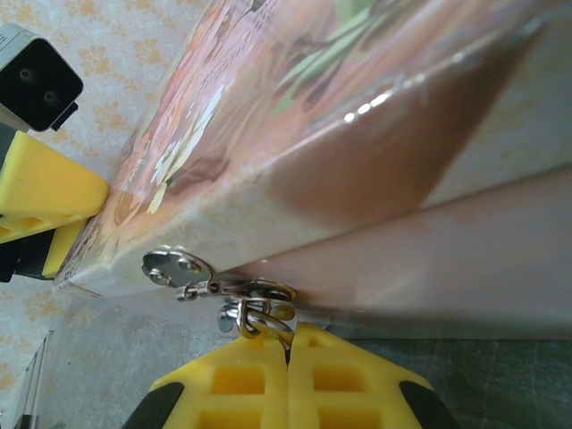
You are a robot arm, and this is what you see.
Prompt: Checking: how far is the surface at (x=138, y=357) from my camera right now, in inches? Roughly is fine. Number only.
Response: 10

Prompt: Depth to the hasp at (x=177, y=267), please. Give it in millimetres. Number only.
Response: 75

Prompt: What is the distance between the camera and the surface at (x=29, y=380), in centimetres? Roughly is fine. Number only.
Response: 55

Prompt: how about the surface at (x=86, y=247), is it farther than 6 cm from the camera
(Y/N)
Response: Y.

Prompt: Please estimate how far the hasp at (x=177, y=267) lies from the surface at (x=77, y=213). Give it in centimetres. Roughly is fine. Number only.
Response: 9

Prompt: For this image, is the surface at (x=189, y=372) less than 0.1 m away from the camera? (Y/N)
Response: Y.

